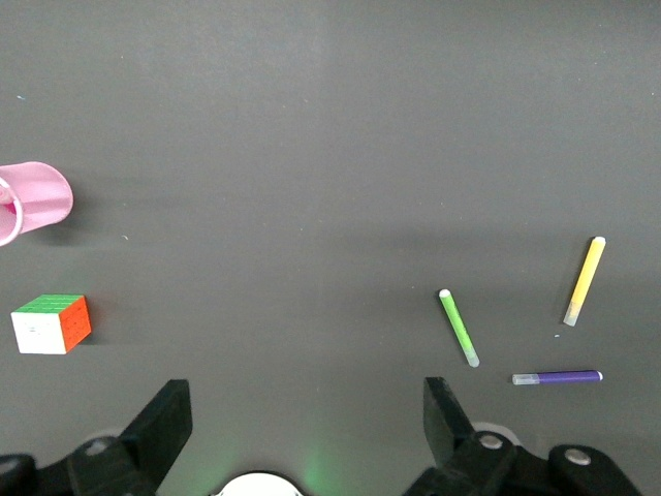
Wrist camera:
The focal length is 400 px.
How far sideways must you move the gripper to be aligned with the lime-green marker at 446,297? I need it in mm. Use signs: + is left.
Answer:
-167
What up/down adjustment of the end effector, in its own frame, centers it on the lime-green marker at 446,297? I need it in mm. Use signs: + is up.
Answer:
-35
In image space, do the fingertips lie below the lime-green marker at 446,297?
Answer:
yes
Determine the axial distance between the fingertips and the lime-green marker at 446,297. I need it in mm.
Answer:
393
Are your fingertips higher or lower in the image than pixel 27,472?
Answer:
higher
